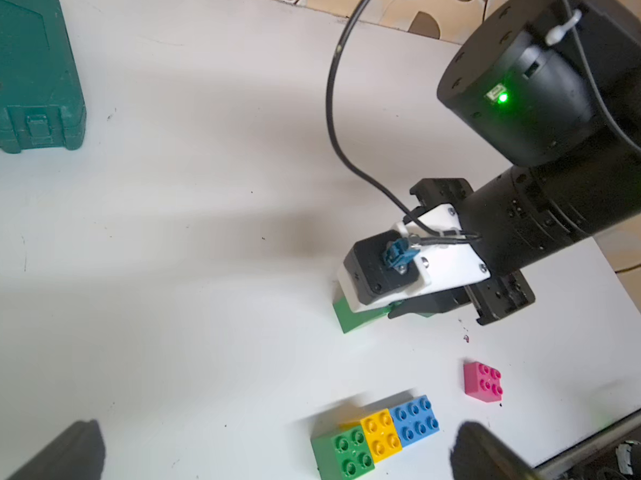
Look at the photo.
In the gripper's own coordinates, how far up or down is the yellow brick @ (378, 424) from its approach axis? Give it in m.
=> down by 0.180 meters
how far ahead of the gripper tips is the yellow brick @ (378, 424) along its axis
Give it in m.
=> 0.141 meters
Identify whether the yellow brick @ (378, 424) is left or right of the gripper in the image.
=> right
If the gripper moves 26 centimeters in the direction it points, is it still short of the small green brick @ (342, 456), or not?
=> no
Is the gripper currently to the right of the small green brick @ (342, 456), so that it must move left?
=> no
